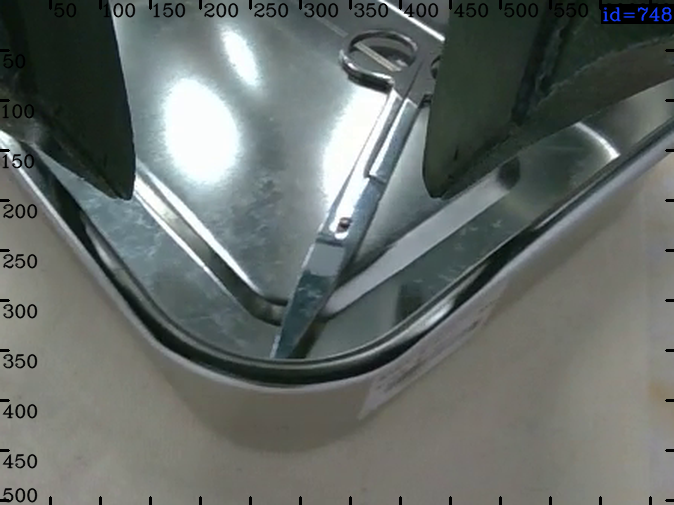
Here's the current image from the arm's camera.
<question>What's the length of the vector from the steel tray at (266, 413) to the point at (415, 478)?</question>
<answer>3.2 cm</answer>
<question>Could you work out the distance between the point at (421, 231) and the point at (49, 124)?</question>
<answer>10.0 cm</answer>
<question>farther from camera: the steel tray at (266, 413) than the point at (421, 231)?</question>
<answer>no</answer>
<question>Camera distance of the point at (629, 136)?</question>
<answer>19.2 cm</answer>
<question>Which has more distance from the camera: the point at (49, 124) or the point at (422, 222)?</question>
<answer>the point at (422, 222)</answer>
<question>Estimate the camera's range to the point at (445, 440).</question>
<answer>13.6 cm</answer>
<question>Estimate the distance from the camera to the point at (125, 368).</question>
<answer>13.9 cm</answer>
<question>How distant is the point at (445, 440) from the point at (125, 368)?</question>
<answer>7.0 cm</answer>
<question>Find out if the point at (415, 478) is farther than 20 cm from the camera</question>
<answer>no</answer>
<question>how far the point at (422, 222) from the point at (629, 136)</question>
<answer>6.8 cm</answer>
